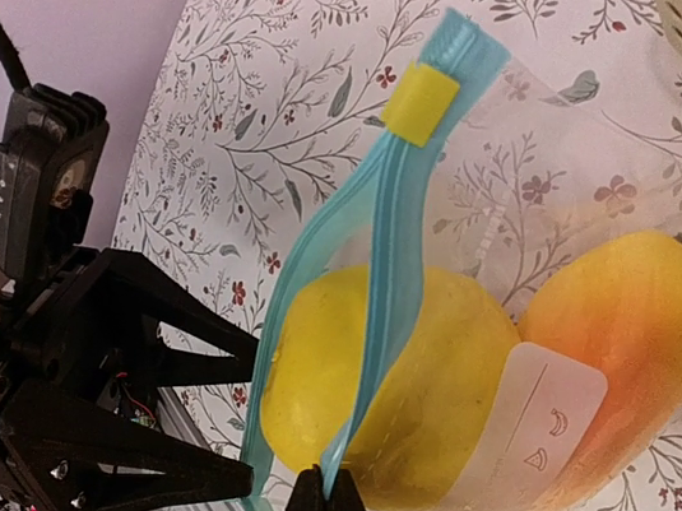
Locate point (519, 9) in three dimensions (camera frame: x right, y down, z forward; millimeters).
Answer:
(89, -121, 180)

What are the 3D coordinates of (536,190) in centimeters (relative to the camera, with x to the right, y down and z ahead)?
(8.3, -2.8, 17.2)

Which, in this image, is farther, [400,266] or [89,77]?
[89,77]

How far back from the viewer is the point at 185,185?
0.405m

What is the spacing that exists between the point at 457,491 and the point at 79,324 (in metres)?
0.142

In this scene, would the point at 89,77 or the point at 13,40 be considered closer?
the point at 13,40

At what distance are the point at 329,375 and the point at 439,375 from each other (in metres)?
0.027

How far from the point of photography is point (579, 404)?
116mm

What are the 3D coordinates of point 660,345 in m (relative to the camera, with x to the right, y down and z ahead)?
(0.106, 0.029, 0.115)

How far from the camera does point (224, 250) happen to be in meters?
0.336

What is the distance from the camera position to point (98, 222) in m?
0.586

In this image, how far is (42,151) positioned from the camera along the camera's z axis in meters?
0.086

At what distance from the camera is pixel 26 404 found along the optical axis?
0.322ft

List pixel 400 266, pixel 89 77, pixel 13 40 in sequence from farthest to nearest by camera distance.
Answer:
pixel 89 77
pixel 13 40
pixel 400 266

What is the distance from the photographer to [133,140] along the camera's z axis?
0.577 meters

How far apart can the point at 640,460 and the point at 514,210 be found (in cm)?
11.6

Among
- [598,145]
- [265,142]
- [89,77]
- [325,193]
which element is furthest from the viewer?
[89,77]

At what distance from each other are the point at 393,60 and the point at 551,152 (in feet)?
0.370

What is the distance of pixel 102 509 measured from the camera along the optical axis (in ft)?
0.394

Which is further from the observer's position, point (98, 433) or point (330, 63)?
point (330, 63)

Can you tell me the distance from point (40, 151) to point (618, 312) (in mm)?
175

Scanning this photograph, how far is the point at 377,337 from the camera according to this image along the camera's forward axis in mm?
85

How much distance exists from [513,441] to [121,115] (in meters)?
0.629
